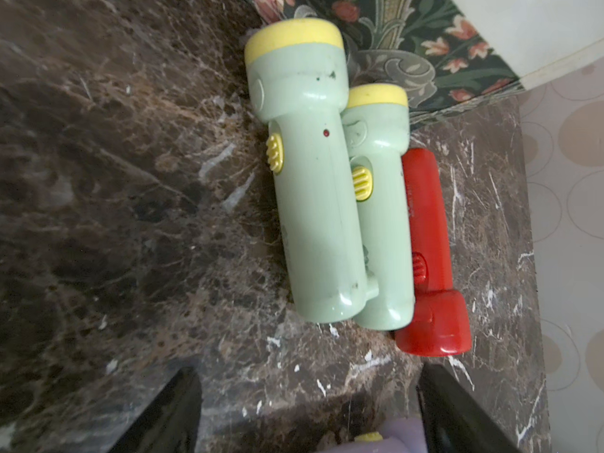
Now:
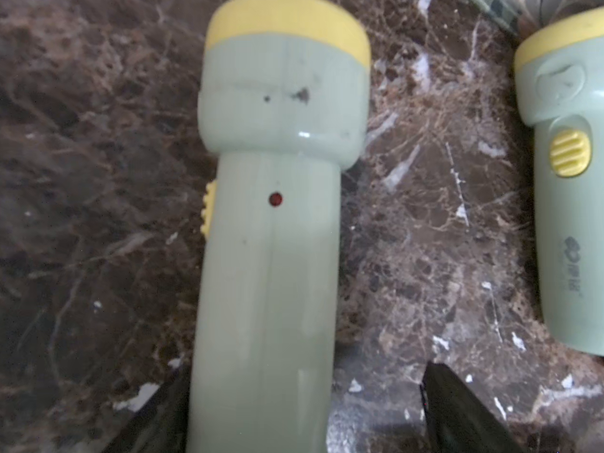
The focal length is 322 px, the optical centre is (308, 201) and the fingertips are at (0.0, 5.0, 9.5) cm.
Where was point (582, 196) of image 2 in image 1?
[368, 215]
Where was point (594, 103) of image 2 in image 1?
[374, 149]
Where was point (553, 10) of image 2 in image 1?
[353, 76]
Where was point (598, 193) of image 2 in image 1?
[378, 213]
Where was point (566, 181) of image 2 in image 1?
[359, 204]
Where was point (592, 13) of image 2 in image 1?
[370, 86]
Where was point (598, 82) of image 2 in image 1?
[375, 135]
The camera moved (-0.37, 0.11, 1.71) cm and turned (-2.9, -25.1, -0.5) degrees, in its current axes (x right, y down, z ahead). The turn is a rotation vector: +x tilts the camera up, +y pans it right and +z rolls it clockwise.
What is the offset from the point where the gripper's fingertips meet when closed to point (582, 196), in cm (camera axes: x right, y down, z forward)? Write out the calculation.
Match in image 1: (368, 215)
Lens distortion: small
Corrected for the turn = (368, 215) rotated by (2.9, 25.1, 0.5) degrees = (539, 201)
Shift in x = 539 − 582 = -43 px
Pixels from centre = 539 − 308 = 231 px
Depth = (focal length × move right − pixels from centre × move ahead) ÷ shift = (322 × (-0.37) − 231 × 1.71) ÷ (-43) = (-119.14 − 395.01) ÷ (-43) = -514.15 ÷ (-43) = 12.0 cm
Right of the camera = (x − centre x) × depth ÷ focal length = (582 − 308) × 12.0 ÷ 322 = 10.2 cm
Down from the camera = (y − centre y) × depth ÷ focal length = (196 − 201) × 12.0 ÷ 322 = -0.2 cm
Offset = (right, down, depth) − fingertips = (10.2, -0.2, 12.0) − (0.0, 5.0, 9.5) = (10.2, -5.2, 2.5) cm
Between the fingers? no
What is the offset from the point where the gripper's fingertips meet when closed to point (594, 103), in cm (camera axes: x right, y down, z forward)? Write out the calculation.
Match in image 1: (374, 149)
Lens distortion: small
Corrected for the turn = (374, 149) rotated by (2.9, 25.1, 0.5) degrees = (550, 120)
Shift in x = 550 − 594 = -44 px
Pixels from centre = 550 − 308 = 242 px
Depth = (focal length × move right − pixels from centre × move ahead) ÷ shift = (322 × (-0.37) − 242 × 1.71) ÷ (-44) = (-119.14 − 413.82) ÷ (-44) = -532.96 ÷ (-44) = 12.1 cm
Right of the camera ≈ 10.8 cm
Down from the camera ≈ -3.5 cm
Offset = (right, down, depth) − fingertips = (10.8, -3.5, 12.1) − (0.0, 5.0, 9.5) = (10.8, -8.5, 2.6) cm
Between the fingers? no
